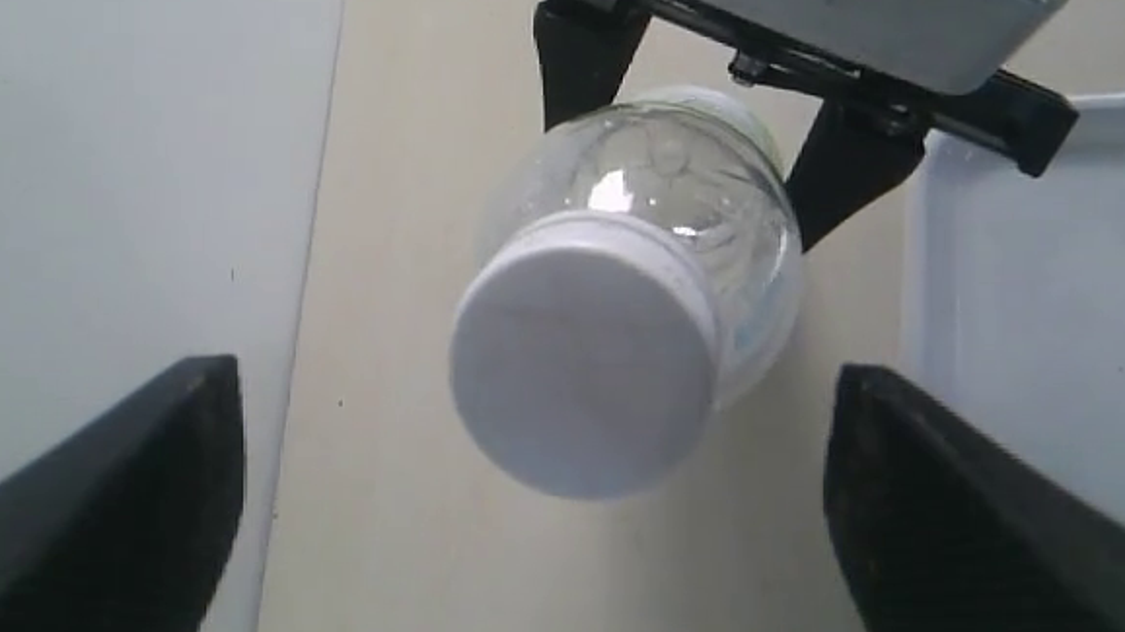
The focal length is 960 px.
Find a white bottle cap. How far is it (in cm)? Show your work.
Pixel: (584, 337)
Endpoints: (571, 495), (598, 213)
Size in the image = sqrt((598 - 571)^2 + (495 - 213)^2) = 283 px
Actual size ≈ 3.7 cm
Distance from the camera = focal length * actual size / size in the image = 960 * 3.7 / 283 = 12.6 cm
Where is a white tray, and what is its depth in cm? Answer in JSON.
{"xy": [1034, 277], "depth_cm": 31.5}
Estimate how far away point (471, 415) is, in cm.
12.8
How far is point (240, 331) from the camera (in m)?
0.40
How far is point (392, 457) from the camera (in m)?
0.40
